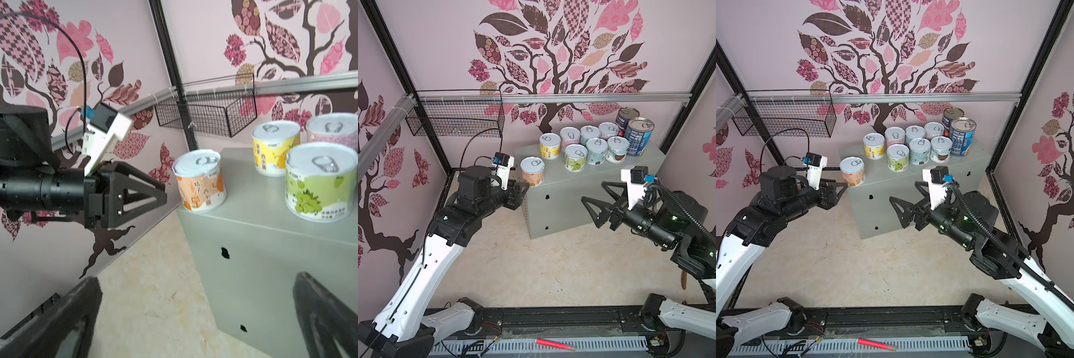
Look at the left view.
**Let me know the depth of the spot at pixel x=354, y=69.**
42.3 cm

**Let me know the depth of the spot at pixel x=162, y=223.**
87.4 cm

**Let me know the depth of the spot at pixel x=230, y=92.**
66.8 cm

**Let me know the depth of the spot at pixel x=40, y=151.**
26.0 cm

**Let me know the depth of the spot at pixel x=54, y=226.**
70.5 cm

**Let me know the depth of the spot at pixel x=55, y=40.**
59.6 cm

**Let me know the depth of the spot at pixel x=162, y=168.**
92.0 cm

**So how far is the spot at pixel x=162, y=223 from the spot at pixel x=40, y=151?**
65.5 cm

